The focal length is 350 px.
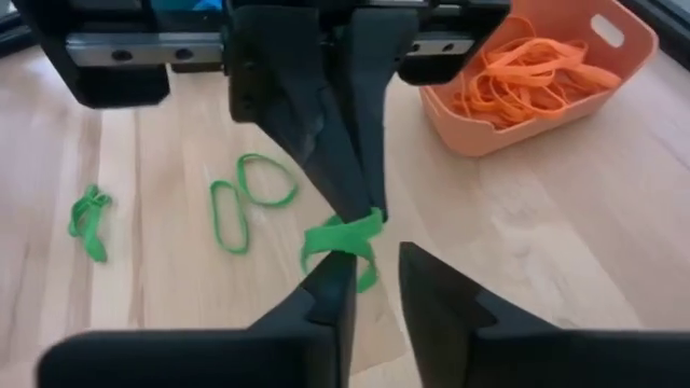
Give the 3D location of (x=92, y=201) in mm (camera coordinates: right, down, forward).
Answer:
(-251, 5, 341)

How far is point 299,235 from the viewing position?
0.933ft

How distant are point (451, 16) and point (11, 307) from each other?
1.356 feet

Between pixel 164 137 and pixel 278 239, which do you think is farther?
pixel 164 137

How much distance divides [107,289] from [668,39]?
519 mm

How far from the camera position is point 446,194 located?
0.277 meters

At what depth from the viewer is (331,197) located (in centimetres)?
12.8

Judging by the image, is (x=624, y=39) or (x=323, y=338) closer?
(x=323, y=338)

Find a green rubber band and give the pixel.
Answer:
[344,239]

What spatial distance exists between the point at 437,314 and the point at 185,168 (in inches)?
12.81

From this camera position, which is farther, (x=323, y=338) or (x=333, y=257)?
(x=333, y=257)

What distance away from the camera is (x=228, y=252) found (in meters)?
0.290

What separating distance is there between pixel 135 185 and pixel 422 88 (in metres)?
0.288

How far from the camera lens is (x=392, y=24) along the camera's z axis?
130 mm

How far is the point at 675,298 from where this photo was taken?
21.5cm

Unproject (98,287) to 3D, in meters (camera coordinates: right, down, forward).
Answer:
(-0.214, 0.079, 0.299)

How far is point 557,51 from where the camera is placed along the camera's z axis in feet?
0.881

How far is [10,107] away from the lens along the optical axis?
451 millimetres
